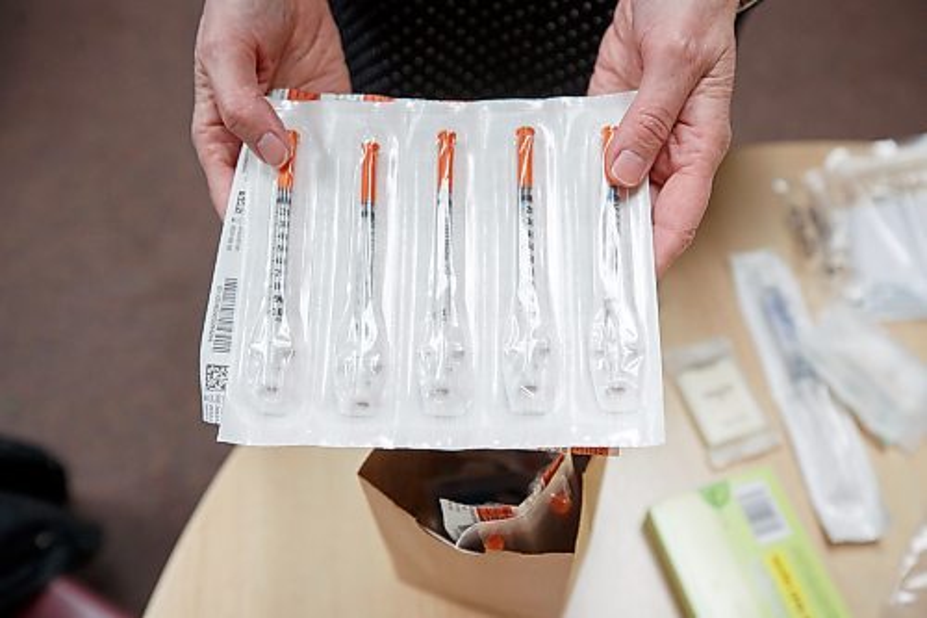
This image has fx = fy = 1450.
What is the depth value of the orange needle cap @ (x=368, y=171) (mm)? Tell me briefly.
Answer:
Depth: 683 mm.
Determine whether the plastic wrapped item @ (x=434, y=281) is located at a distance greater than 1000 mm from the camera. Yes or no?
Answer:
no
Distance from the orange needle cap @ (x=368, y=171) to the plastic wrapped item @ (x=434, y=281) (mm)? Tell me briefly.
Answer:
roughly 63 mm
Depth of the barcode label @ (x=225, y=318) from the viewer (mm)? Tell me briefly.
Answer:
658 mm.
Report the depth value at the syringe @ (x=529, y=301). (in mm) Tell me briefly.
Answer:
Roughly 663 mm from the viewpoint.
